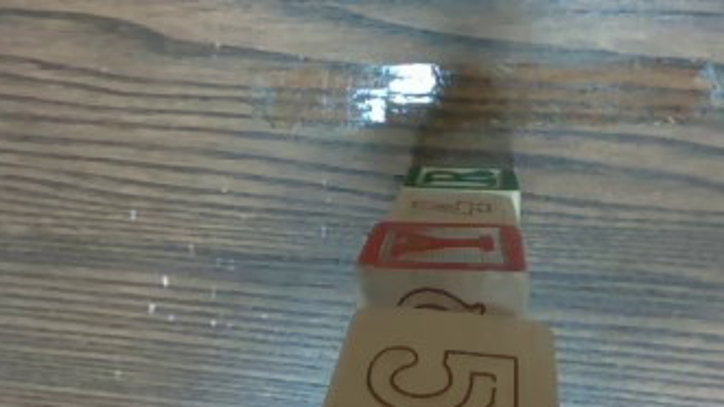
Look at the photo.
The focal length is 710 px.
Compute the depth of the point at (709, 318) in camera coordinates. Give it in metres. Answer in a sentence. Its depth is about 0.204 m.
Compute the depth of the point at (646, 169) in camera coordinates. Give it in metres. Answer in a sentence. Its depth is about 0.197 m.
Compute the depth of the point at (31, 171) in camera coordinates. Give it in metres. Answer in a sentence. Its depth is about 0.225 m.
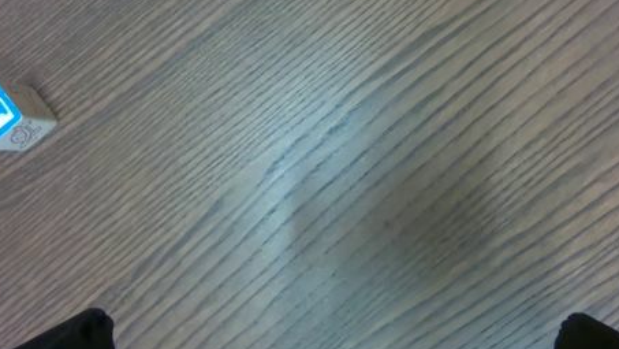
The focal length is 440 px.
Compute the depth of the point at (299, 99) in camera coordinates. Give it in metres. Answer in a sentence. Its depth is about 0.270 m.
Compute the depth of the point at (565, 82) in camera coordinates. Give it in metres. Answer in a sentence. Its depth is about 0.248 m.
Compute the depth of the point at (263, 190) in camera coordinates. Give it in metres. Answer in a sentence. Its depth is about 0.275 m.
